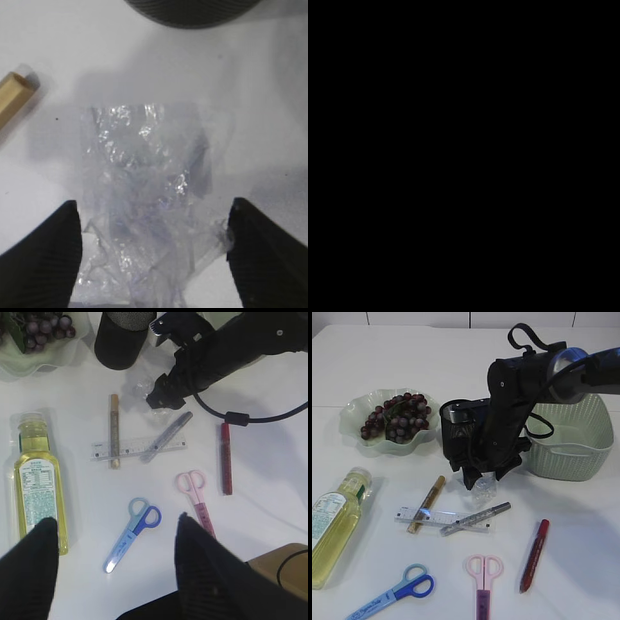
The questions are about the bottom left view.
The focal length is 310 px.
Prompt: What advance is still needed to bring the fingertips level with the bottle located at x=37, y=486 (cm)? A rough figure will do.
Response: 26 cm

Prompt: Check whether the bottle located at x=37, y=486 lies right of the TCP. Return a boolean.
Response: false

